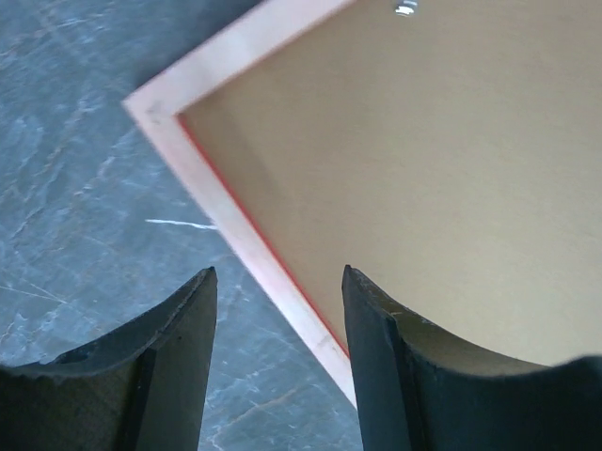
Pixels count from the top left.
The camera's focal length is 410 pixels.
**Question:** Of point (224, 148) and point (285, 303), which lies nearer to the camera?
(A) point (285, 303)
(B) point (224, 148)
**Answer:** B

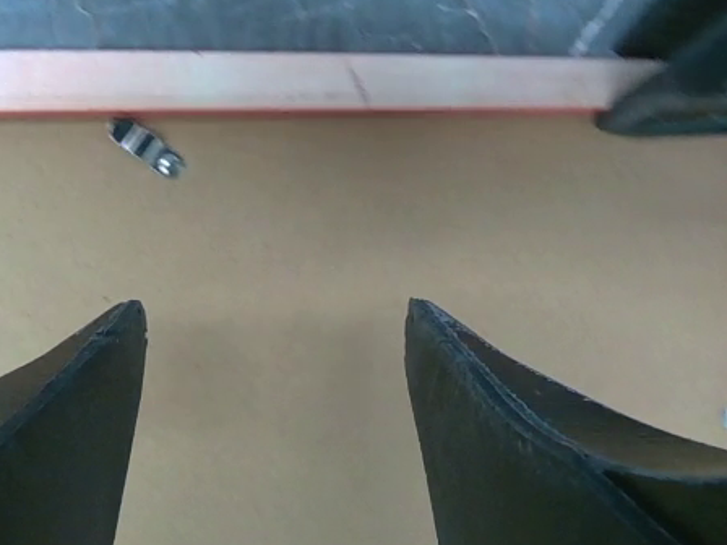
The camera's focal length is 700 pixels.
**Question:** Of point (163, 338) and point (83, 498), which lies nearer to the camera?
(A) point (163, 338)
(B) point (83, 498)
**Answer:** B

